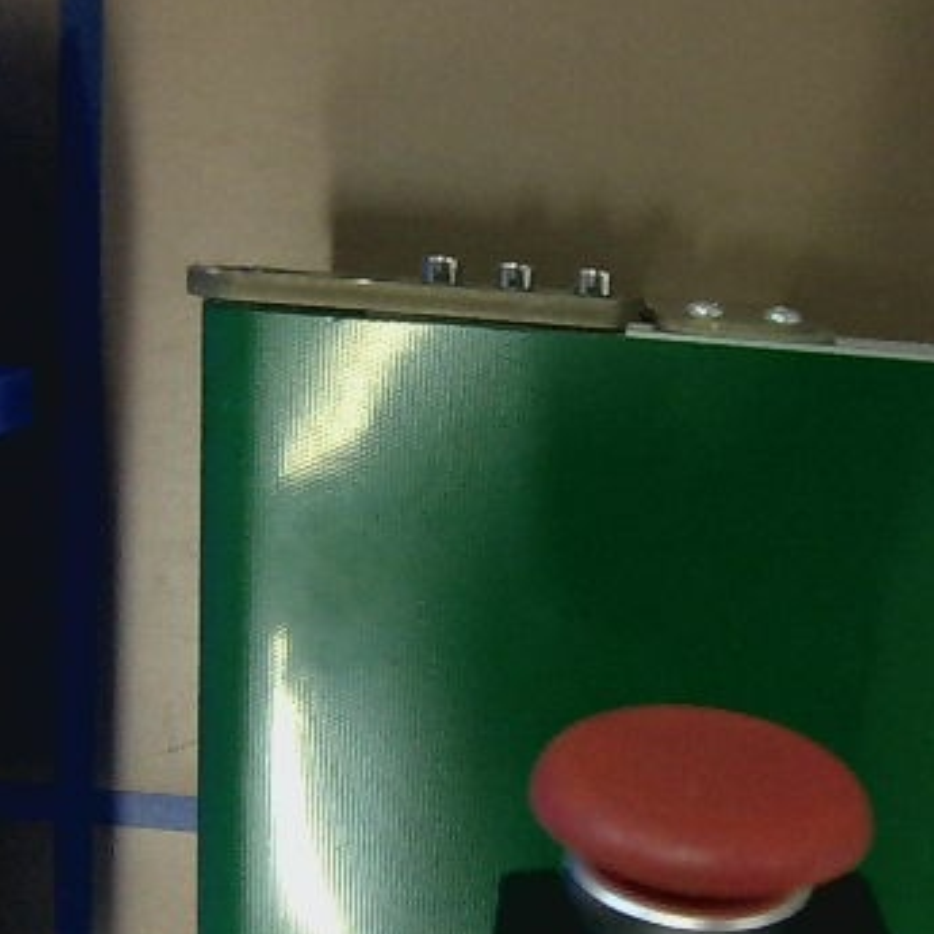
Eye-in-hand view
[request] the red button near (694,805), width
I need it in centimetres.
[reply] Just about 4.0 cm.
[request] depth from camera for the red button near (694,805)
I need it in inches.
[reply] 5.7 in from the camera.
